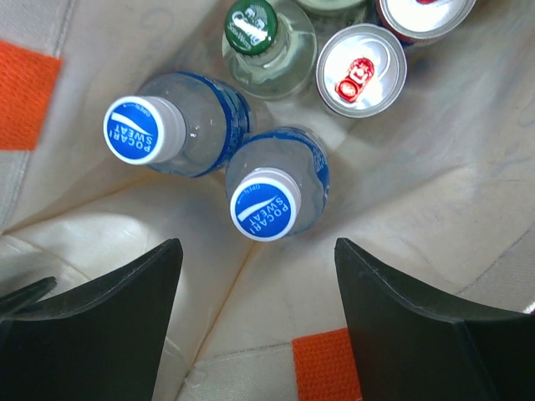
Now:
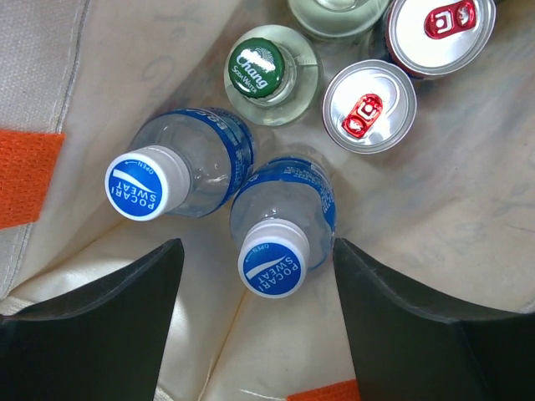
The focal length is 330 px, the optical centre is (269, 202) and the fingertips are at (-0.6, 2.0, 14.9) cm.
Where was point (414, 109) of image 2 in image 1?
[404, 72]
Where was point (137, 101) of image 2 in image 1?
[136, 49]
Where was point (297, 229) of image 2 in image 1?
[288, 177]
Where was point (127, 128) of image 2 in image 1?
[127, 76]
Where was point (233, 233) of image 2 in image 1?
[228, 191]
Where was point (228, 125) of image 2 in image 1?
[225, 89]
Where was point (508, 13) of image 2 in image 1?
out of view
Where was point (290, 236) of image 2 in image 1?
[281, 179]
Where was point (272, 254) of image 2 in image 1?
[263, 195]
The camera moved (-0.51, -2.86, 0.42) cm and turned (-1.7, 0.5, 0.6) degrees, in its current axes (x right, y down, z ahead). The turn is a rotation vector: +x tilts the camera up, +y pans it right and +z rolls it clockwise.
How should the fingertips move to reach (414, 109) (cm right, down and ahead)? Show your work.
Match in image 1: (404, 72)
Lens distortion: small
With the camera's turn undone = (404, 72) rotated by (1.7, -0.5, -0.6) degrees = (401, 60)
Disparity in y = 60 - 109 = -49 px
Pixels from centre = 60 - 202 = -142 px
Depth = (focal length × move down - pixels from centre × move ahead) / disparity = (330 × (-2.86) - (-142) × 0.42) / (-49) = (-943.8 - (-59.64)) / (-49) = -884.16 / (-49) = 18.0 cm
Right of the camera = (x - centre x) × depth / focal length = (414 - 269) × 18.0 / 330 = 7.9 cm
Down from the camera = (y - centre y) × depth / focal length = (109 - 202) × 18.0 / 330 = -5.1 cm
Offset = (right, down, depth) - fingertips = (7.9, -5.1, 18.0) - (-0.6, 2.0, 14.9) = (8.5, -7.1, 3.1) cm
Between the fingers? no
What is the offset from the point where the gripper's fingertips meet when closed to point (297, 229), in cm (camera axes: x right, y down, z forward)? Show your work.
Match in image 1: (288, 177)
Lens distortion: small
With the camera's turn undone = (288, 177) rotated by (1.7, -0.5, -0.6) degrees = (285, 167)
Disparity in y = 167 - 229 = -62 px
Pixels from centre = 167 - 202 = -35 px
Depth = (focal length × move down - pixels from centre × move ahead) / disparity = (330 × (-2.86) - (-35) × 0.42) / (-62) = (-943.8 - (-14.7)) / (-62) = -929.1 / (-62) = 15.0 cm
Right of the camera = (x - centre x) × depth / focal length = (297 - 269) × 15.0 / 330 = 1.3 cm
Down from the camera = (y - centre y) × depth / focal length = (229 - 202) × 15.0 / 330 = 1.2 cm
Offset = (right, down, depth) - fingertips = (1.3, 1.2, 15.0) - (-0.6, 2.0, 14.9) = (1.9, -0.8, 0.1) cm
Between the fingers? maybe
